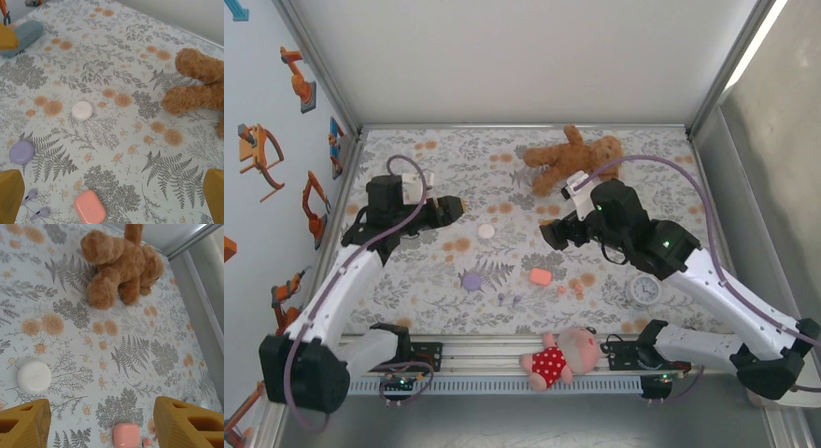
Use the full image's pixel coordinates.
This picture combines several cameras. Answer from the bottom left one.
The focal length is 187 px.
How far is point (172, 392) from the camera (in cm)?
50.8
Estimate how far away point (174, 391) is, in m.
0.515
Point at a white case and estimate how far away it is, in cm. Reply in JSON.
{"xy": [34, 377], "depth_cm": 26.6}
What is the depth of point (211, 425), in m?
0.070
